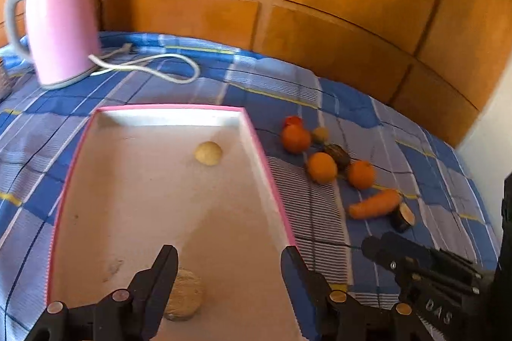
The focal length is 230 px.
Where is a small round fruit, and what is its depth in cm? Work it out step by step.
Pixel: (322, 168)
Opposite edges: (314, 153), (329, 182)
Size in pixels = sqrt((329 - 314)**2 + (182 - 153)**2) = 33 px
True size ~ 3.8 cm
Distance = focal length * true size / size in pixels = 230 * 3.8 / 33 = 26.5 cm
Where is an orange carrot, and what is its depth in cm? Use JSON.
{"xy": [385, 200], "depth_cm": 24.1}
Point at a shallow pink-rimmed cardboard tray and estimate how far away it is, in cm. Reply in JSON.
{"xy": [136, 193], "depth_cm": 21.2}
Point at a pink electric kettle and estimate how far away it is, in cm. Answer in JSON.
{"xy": [64, 20], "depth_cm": 24.2}
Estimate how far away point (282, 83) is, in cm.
39.7
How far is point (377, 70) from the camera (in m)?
0.430
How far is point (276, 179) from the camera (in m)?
0.261
